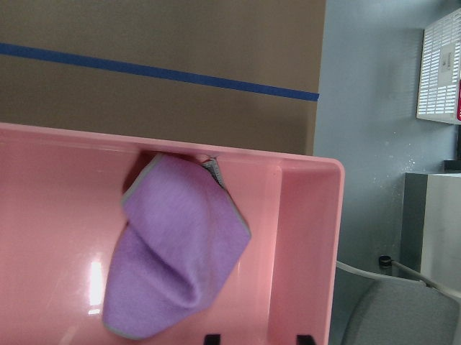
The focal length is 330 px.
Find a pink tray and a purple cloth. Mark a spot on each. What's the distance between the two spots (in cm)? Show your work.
Pink tray: at (65, 179), depth ≈ 32.1 cm
Purple cloth: at (184, 238), depth ≈ 31.4 cm
Gap in the image plane ≈ 12.9 cm
Depth gap = 32.1 - 31.4 = 0.7 cm
Straight-line distance = sqrt(gap in the image plane^2 + depth gap^2) = sqrt(12.9^2 + 0.7^2) = 12.9 cm
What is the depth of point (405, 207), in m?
1.517
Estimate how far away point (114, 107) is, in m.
0.334
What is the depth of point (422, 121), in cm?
154.4
